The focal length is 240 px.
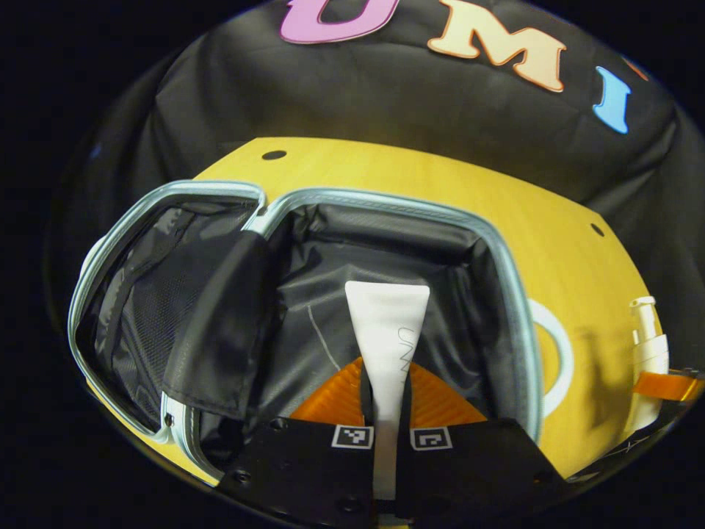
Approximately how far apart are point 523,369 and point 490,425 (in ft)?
0.281

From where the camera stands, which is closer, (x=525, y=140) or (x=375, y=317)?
(x=375, y=317)

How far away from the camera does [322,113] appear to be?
0.455 m

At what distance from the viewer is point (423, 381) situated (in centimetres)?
10.8

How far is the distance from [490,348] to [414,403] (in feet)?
0.350

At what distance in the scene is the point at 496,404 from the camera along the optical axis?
12.2 centimetres

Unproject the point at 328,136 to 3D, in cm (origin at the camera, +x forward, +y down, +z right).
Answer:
(51.0, -36.4, -7.4)

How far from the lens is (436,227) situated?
214mm

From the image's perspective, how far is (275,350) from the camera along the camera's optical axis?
0.175m

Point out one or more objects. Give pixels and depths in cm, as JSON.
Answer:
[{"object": "open suitcase", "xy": [509, 294], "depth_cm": 15.3}]

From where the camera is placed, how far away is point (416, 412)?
0.080m

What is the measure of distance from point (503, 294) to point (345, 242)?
0.533ft

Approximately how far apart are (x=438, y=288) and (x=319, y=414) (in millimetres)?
178

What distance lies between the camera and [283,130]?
505mm

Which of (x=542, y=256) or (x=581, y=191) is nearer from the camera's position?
(x=542, y=256)

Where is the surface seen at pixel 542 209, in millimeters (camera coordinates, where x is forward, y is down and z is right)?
(387, -149, 418)

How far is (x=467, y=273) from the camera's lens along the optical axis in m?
0.225

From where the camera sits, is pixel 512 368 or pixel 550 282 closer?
pixel 512 368
